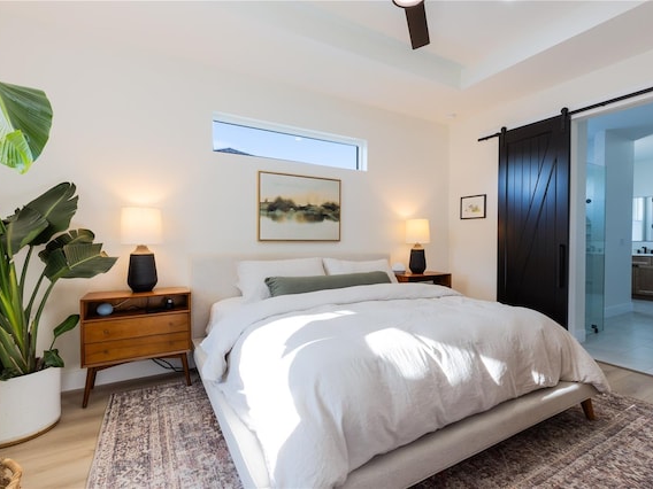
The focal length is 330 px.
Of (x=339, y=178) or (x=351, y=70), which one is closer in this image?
(x=351, y=70)

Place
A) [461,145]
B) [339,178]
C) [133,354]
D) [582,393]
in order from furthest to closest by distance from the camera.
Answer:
[461,145] → [339,178] → [133,354] → [582,393]

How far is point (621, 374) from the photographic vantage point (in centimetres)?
277

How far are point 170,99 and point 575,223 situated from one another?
4.08m

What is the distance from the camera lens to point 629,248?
495 cm

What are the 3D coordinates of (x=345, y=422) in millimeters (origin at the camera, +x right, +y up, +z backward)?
(69, -644, -1205)

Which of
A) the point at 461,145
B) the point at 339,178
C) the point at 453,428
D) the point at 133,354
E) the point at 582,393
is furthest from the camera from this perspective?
the point at 461,145

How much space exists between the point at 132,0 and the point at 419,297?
2.86 meters

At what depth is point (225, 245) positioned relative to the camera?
3.12 m

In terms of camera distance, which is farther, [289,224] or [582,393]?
[289,224]

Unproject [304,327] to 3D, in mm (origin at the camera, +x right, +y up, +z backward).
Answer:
(-114, -429, -1722)

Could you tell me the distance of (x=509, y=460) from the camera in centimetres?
169

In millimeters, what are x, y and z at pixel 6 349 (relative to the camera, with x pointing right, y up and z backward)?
(-1816, -598, -1933)

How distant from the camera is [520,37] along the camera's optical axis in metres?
2.92

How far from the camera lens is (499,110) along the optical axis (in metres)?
3.94

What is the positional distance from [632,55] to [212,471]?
14.4 feet

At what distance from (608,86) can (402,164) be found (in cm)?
204

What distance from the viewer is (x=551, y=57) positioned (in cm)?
289

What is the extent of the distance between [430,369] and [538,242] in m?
2.87

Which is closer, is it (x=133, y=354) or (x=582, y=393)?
(x=582, y=393)

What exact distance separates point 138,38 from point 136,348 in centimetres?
236

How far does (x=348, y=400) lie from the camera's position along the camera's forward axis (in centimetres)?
124

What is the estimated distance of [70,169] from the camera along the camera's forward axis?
8.42 feet
